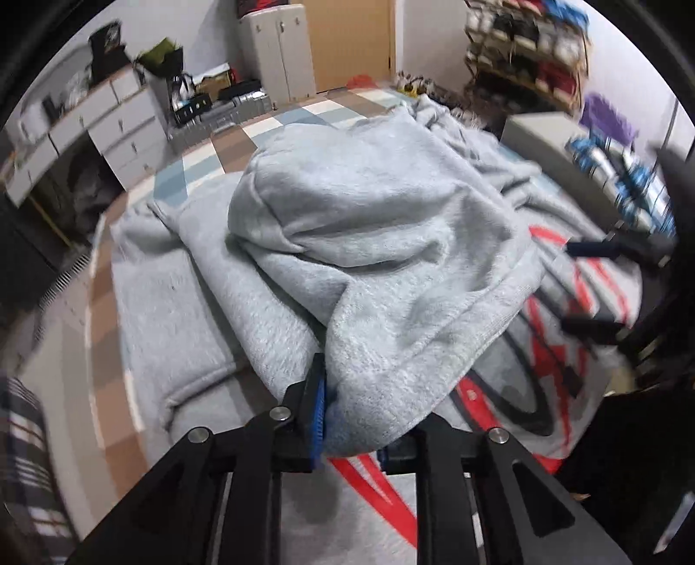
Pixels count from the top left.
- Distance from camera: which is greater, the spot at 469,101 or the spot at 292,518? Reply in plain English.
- The spot at 469,101 is the farther one.
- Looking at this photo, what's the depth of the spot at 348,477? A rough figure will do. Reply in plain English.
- About 15 centimetres.
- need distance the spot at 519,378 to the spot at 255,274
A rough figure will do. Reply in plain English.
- Just about 22 centimetres.
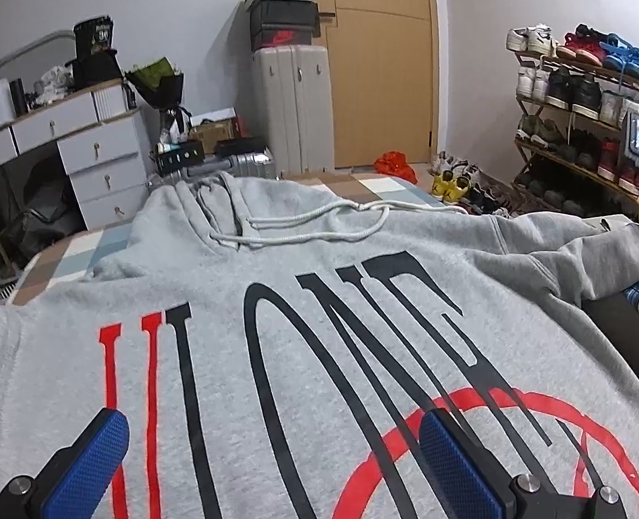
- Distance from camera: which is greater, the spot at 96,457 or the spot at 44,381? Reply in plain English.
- The spot at 44,381 is the farther one.
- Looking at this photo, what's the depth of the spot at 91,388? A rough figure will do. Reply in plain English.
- About 21 centimetres.
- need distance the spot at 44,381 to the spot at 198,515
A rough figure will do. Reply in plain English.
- Just about 19 centimetres.
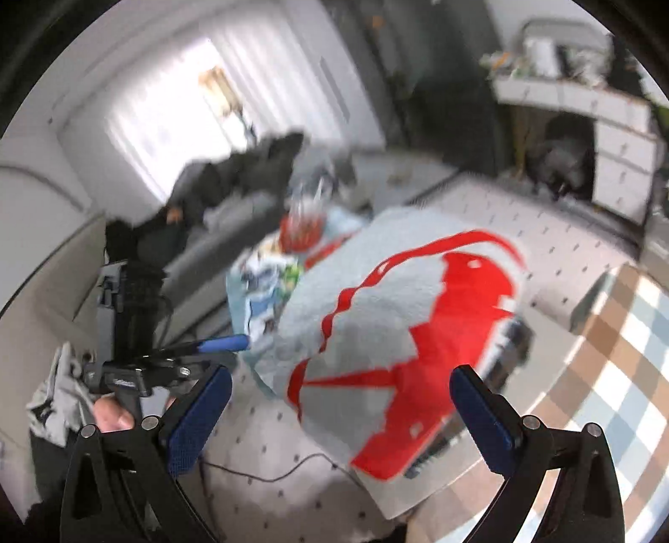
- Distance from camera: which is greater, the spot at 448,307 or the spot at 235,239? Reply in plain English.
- The spot at 235,239 is the farther one.
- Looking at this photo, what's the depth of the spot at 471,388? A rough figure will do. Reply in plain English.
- About 9 centimetres.
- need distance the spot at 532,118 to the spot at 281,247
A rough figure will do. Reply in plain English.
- Just about 149 centimetres.
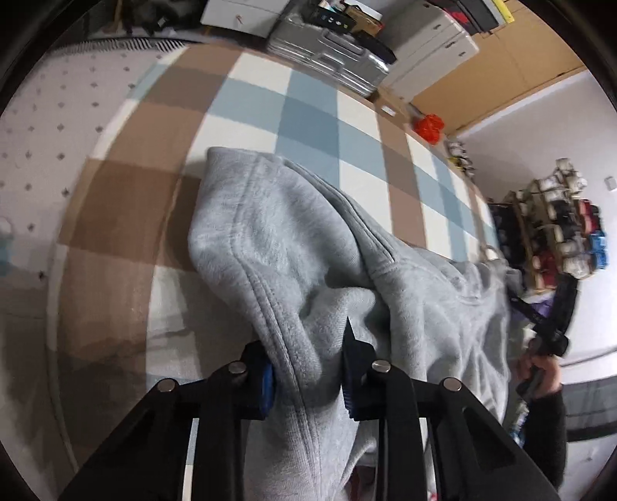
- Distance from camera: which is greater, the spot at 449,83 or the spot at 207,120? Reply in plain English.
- The spot at 449,83 is the farther one.
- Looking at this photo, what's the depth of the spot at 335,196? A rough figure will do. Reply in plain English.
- About 15 centimetres.
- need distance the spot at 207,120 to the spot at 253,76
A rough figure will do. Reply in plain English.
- Just about 8 centimetres.
